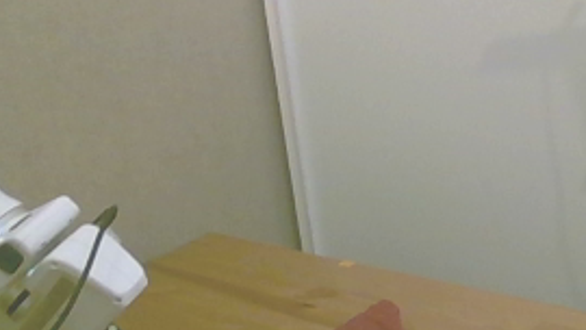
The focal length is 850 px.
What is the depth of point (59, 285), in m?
0.689
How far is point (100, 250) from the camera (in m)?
0.674
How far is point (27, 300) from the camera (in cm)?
70.8
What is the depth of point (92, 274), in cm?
65.8
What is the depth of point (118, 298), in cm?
66.4
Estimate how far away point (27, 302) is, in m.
0.717
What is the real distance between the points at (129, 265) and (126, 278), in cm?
1.2
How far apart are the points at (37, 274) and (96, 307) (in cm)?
5.3
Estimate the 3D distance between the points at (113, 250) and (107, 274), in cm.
2.3
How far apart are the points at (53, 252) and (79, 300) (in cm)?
5.1
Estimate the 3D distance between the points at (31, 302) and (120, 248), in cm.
10.1
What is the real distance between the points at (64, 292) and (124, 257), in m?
0.061
